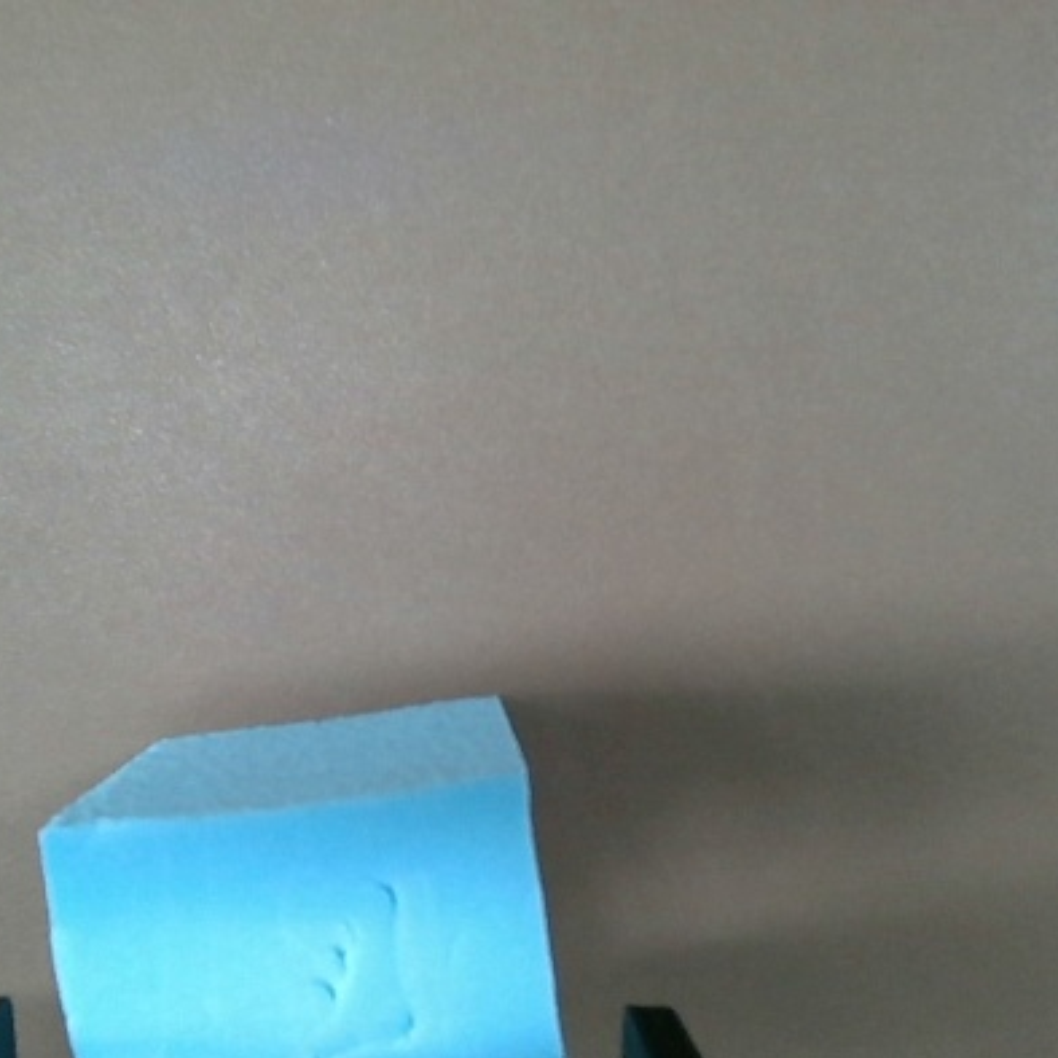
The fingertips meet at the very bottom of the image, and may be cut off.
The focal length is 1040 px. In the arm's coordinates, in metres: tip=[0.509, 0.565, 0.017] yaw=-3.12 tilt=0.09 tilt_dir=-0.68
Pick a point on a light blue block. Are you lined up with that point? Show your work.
Light blue block: at (312, 1035)
Where the gripper would land: (327, 1026)
Gap right in the image ≈ 0.005 m
Gap up in the image ≈ 0.020 m
Image right, in the arm's axes = (cos(yaw), sin(yaw)) = (cos(-3.12), sin(-3.12)) = (-1.000, -0.022)
Image up, in the arm's axes = (-sin(yaw), cos(yaw)) = (0.022, -1.000)
Move = gap right × image right + gap up × image up = 0.005 × (-1.000, -0.022) + 0.020 × (0.022, -1.000) = (-0.005, -0.020) m
Target = tip + move = (0.509, 0.565) + (-0.005, -0.020) = (0.504, 0.545) m
Length of the move = √((-0.005)² + (-0.020)²) = 0.021 m
Lined up (within 0.02 m)? 0.021 ≥ 0.02, so no
